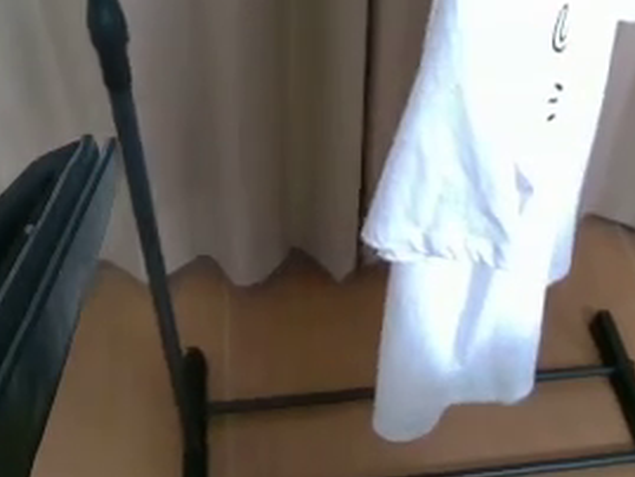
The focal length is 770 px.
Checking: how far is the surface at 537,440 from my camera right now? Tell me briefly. Close to 1.31 m.
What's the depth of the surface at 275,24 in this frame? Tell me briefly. The camera is 1.11 m from the surface at 275,24.
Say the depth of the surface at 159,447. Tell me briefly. Around 1.31 m.
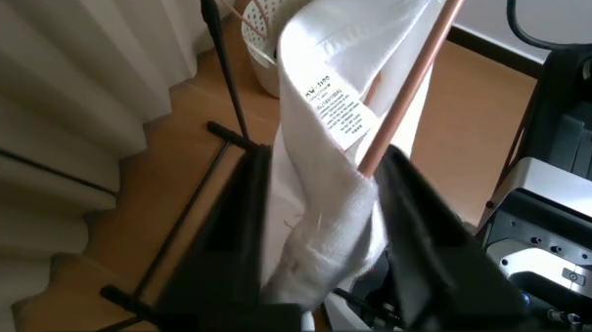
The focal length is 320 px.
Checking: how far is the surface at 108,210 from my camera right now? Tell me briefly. Close to 1.27 m.
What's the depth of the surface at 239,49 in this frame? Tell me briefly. The camera is 1.53 m from the surface at 239,49.
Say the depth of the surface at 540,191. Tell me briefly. Around 0.43 m.
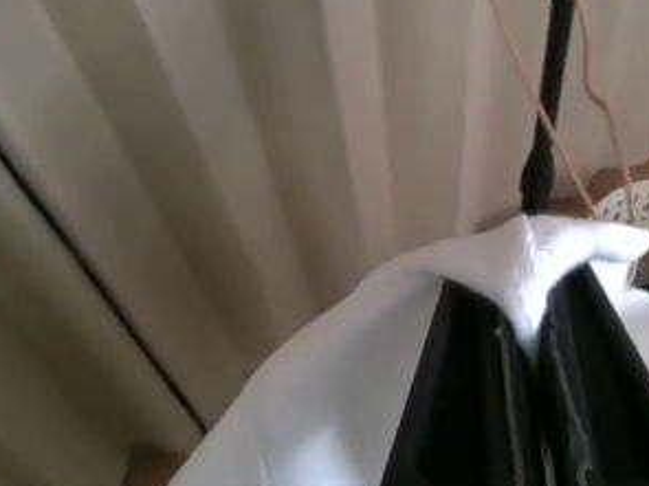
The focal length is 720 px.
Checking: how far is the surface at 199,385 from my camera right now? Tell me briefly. Close to 1.31 m.
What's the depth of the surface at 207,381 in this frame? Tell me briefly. The camera is 1.33 m from the surface at 207,381.
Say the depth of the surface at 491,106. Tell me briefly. Around 1.23 m.
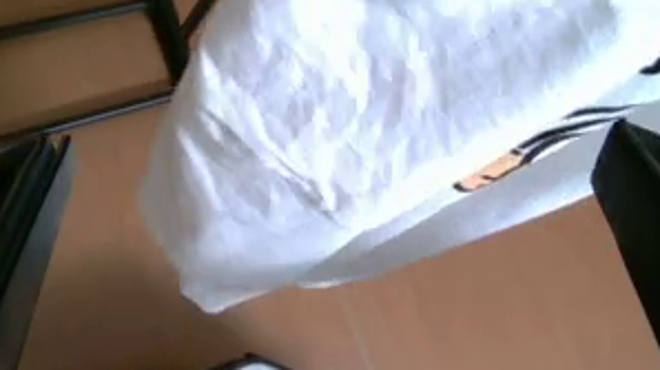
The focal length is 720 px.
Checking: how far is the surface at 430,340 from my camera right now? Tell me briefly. Close to 1.30 m.
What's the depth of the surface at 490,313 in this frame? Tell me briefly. The camera is 1.37 m from the surface at 490,313.
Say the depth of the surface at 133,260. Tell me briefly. Around 1.10 m.
